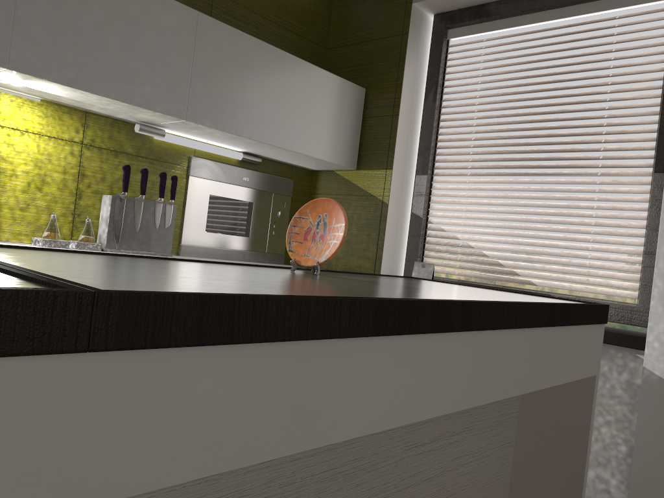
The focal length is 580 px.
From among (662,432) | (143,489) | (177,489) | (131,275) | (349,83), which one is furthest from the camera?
(349,83)

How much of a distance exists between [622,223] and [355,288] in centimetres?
176

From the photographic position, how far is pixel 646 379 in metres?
1.97

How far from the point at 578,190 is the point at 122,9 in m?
1.94

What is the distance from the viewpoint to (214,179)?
2757 millimetres

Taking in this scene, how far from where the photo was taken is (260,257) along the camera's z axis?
3015 millimetres

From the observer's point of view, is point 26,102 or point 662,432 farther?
point 26,102

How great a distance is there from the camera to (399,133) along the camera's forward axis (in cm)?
292

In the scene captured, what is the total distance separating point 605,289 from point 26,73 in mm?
2289

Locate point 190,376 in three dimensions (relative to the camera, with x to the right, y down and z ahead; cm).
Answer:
(-14, 13, 58)

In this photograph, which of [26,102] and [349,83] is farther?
[349,83]

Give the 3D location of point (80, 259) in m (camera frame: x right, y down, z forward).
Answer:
(-0.41, 0.02, 0.95)

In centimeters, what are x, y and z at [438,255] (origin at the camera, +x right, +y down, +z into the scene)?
(54, 3, 292)

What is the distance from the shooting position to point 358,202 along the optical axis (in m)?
3.03

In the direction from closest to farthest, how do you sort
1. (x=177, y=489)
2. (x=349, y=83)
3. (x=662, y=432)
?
1. (x=177, y=489)
2. (x=662, y=432)
3. (x=349, y=83)

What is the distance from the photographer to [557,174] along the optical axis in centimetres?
254

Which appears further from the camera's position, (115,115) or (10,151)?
(115,115)

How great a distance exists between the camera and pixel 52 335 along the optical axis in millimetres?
474

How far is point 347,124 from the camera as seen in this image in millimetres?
2958

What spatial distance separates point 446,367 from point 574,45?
41.9ft

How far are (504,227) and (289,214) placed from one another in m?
1.15

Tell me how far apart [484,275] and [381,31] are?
1379 mm

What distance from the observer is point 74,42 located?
75.2 inches
